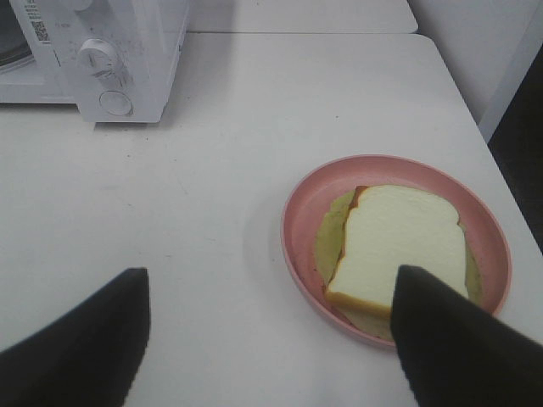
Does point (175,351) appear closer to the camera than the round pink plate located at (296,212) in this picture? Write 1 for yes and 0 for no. 1
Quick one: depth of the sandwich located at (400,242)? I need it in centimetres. about 37 cm
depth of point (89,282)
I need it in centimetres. about 40 cm
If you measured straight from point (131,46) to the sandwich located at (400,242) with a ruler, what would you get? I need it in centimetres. about 33 cm
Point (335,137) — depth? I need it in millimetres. about 532 mm
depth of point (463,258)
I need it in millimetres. about 356 mm
